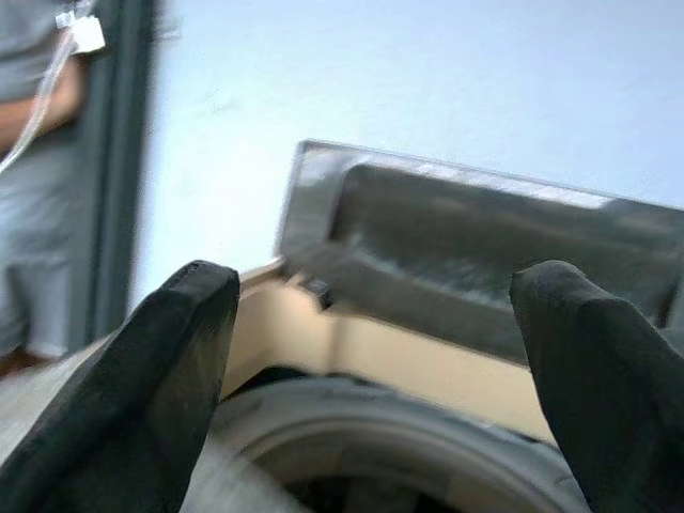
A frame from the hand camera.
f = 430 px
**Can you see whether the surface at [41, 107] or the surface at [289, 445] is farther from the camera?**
The surface at [41, 107] sits farther back.

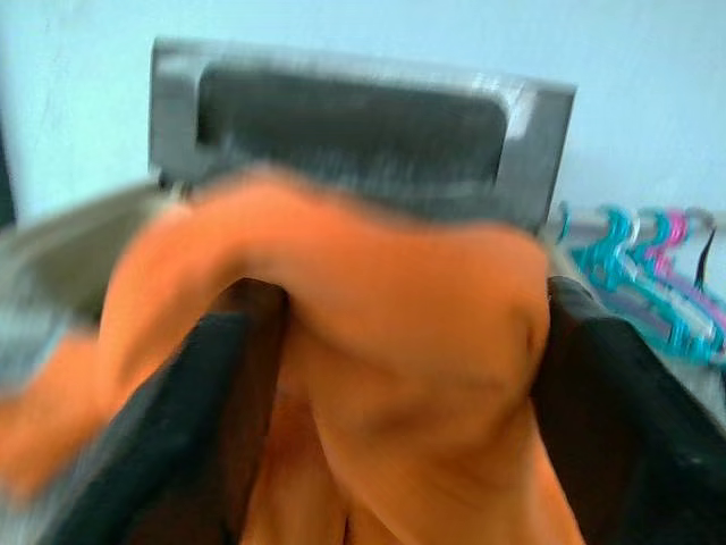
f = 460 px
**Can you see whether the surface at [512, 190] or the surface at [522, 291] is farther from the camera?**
The surface at [512, 190] sits farther back.

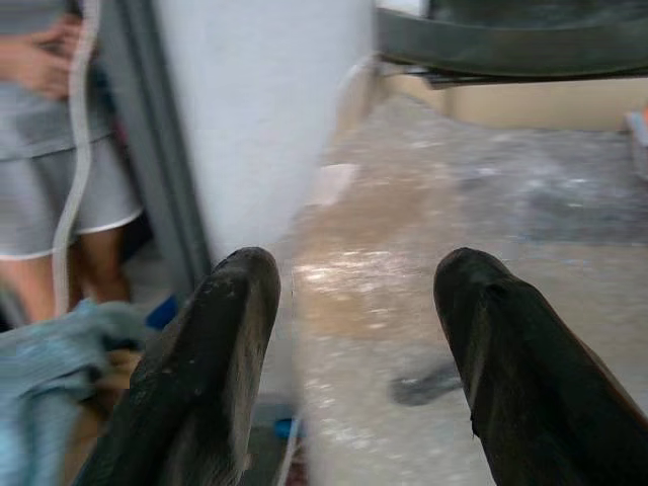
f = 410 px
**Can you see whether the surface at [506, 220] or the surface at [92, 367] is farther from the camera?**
The surface at [92, 367] sits farther back.

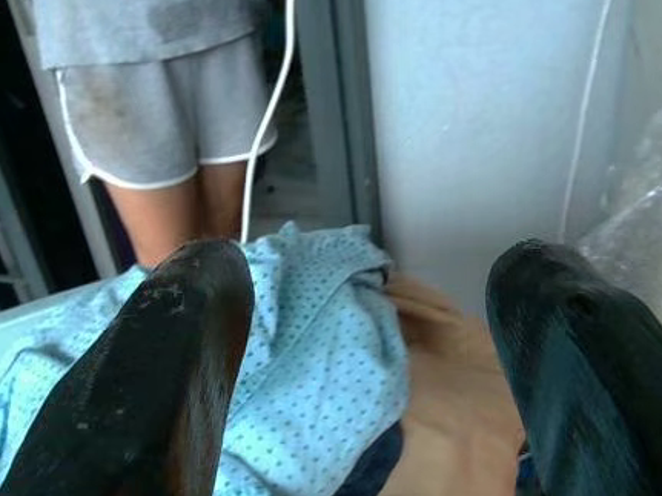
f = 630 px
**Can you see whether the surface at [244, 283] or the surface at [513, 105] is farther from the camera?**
The surface at [513, 105] sits farther back.

